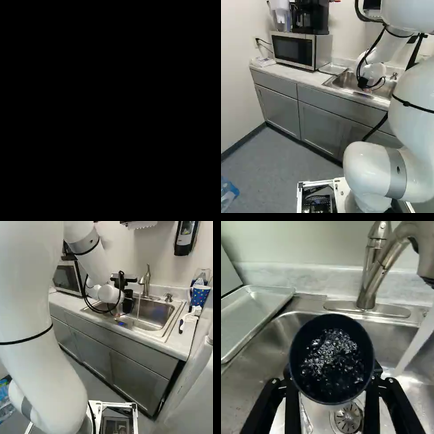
> For this image, determine the depth of the drain at pixel 347,419. Round it.
That's 0.30 metres.
> Work out how far pixel 305,418 is from the camera's viewpoint. Round it.
Maybe 0.31 metres.
> For this image, is the camera closer to pixel 335,330 or not, when compared with pixel 285,336? Answer yes or no.
yes
> Compute the depth of pixel 341,237 in camera coordinates. Round it.
0.32 metres from the camera.
> What's the z-distance of pixel 360,260 from the camera? Round it.
About 0.34 metres.
